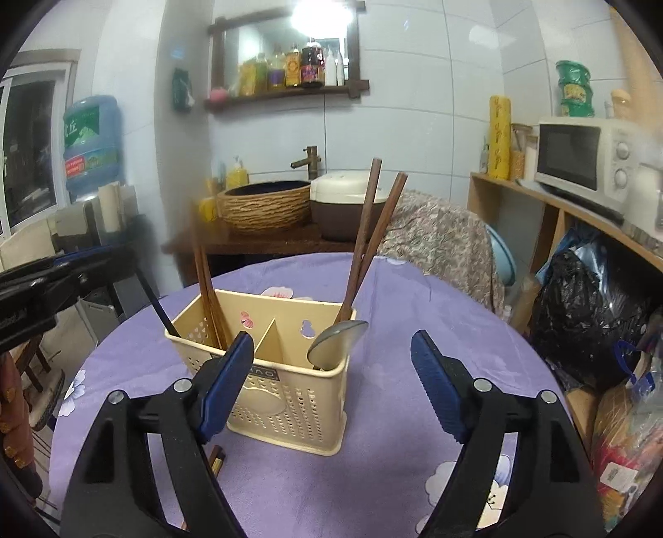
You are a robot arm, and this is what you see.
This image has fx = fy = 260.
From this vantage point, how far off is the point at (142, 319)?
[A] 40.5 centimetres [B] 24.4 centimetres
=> A
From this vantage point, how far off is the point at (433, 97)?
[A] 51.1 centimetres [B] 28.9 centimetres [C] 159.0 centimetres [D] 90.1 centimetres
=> D
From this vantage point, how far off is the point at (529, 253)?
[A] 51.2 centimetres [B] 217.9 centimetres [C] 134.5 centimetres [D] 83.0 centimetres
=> D
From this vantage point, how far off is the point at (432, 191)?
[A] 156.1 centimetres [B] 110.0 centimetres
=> B
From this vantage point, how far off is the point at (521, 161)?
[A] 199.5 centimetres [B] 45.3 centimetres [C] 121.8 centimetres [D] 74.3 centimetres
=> D
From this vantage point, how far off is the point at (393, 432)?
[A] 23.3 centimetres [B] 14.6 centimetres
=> A
